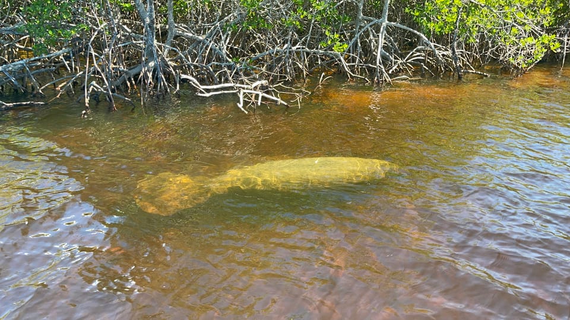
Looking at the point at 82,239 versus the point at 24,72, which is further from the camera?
the point at 24,72

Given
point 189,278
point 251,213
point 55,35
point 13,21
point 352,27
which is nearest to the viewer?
point 189,278

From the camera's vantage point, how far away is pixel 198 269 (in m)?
2.97

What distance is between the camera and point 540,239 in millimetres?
3270

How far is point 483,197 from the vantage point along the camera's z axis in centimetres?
394

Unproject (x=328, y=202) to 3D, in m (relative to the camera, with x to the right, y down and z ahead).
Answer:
(0.40, 0.40, 3.91)

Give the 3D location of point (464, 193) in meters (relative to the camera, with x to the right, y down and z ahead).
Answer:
(1.71, 0.32, 4.03)

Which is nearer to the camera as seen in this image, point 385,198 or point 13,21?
point 385,198

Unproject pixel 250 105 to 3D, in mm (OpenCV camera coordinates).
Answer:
(-600, -948, 7332)

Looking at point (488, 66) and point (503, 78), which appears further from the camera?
point (488, 66)

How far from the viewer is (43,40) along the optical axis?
7.25 meters

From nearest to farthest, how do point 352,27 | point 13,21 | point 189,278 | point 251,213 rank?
point 189,278 → point 251,213 → point 13,21 → point 352,27

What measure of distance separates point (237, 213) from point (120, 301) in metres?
1.31

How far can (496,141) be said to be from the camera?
5.43m

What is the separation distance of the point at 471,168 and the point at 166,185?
3239 mm

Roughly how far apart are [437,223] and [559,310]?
3.64 feet

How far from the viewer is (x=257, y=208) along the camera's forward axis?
382 cm

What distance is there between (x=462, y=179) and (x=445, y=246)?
135 centimetres

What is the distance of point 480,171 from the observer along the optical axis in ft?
14.9

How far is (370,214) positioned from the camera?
369 cm

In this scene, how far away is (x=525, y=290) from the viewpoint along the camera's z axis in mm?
2732

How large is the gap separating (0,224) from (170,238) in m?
1.46

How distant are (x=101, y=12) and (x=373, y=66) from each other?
5.32 m
